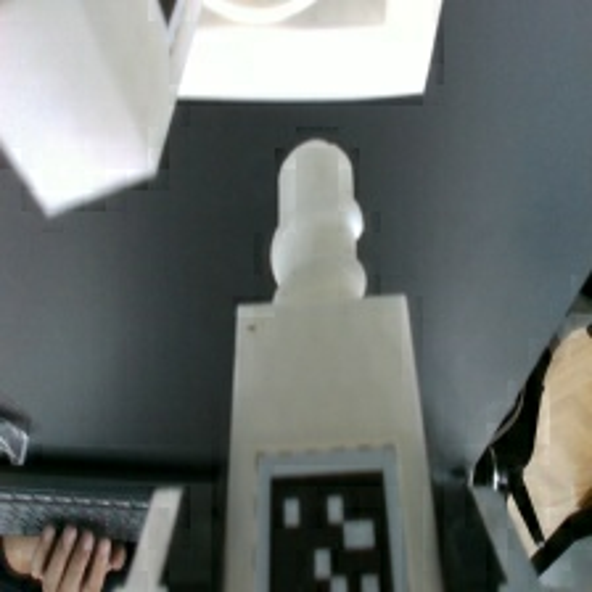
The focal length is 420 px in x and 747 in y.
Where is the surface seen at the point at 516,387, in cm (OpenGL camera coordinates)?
(19.3, -4.8, -37.4)

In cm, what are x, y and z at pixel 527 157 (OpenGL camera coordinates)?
(12.8, 4.3, -23.7)

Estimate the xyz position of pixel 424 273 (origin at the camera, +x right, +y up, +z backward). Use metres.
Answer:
(0.086, 0.007, -0.291)

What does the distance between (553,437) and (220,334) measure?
2.10 meters

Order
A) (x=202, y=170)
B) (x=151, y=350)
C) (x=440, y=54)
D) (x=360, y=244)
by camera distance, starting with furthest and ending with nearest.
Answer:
(x=151, y=350)
(x=360, y=244)
(x=202, y=170)
(x=440, y=54)

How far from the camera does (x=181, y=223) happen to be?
0.27 meters

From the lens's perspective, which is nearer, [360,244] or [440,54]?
[440,54]

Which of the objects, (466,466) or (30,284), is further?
(466,466)

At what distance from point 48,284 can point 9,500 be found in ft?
0.85

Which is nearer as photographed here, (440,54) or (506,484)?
(440,54)

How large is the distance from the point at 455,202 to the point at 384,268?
54 millimetres

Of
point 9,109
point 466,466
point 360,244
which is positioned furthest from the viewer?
point 466,466

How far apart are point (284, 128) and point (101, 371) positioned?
0.761 ft

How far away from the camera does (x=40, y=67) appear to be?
0.316 ft

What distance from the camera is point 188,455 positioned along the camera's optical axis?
18.08 inches

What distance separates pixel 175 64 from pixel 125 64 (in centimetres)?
1.9

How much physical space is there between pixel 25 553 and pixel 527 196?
0.62 meters

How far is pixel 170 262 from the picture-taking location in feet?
0.94

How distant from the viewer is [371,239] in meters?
0.27

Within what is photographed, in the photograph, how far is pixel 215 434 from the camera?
0.43 m

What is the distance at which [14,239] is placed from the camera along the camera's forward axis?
0.28 meters

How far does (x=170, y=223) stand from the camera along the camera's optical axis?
26.7 cm

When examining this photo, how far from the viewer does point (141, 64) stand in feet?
0.35
